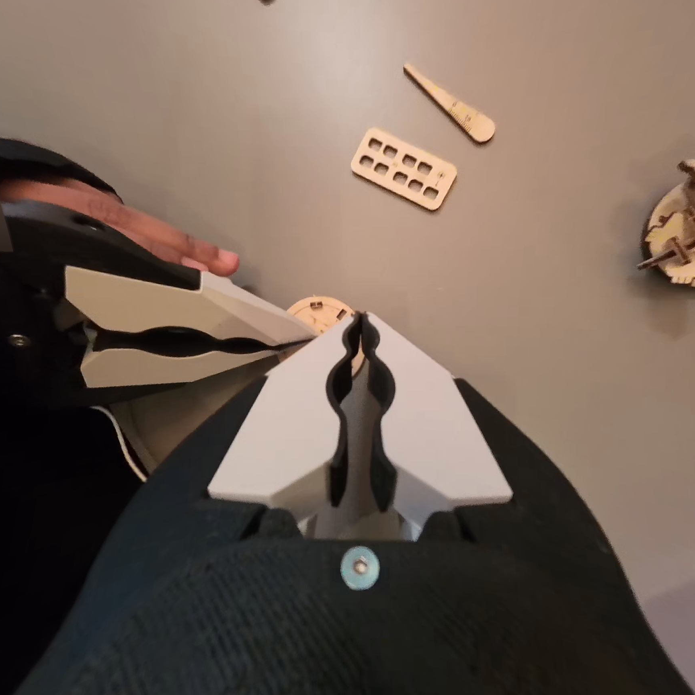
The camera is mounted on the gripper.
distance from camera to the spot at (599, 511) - 16.6 centimetres.
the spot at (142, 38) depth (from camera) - 19.5 centimetres.
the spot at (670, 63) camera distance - 14.8 centimetres.
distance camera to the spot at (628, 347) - 15.9 centimetres.
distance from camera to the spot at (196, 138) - 19.3 centimetres.
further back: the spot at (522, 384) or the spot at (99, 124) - The spot at (99, 124).
